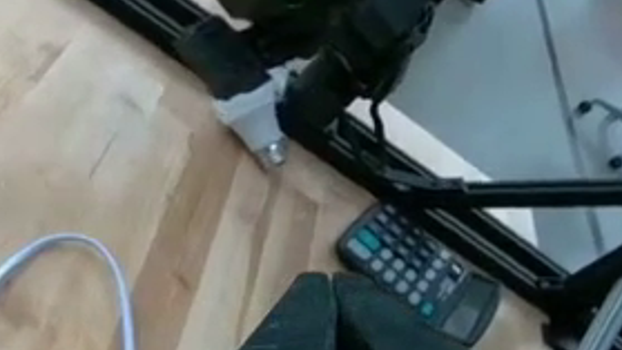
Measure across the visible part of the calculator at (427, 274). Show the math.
True span ≈ 15.2 cm
Endpoints: (353, 225), (493, 318)
Apparent span = √((493 − 353)² + (318 − 225)²) = 168 px
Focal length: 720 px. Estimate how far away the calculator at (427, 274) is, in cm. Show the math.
Depth = focal length × true span ÷ apparent span = 720 × 15.2 ÷ 168 = 65.1 cm
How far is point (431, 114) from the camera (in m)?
3.113
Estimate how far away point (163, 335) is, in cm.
48.9
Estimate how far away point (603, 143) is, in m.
4.132
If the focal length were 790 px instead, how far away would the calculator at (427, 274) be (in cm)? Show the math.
Depth = focal length × true span ÷ apparent span = 790 × 15.2 ÷ 168 = 71.5 cm
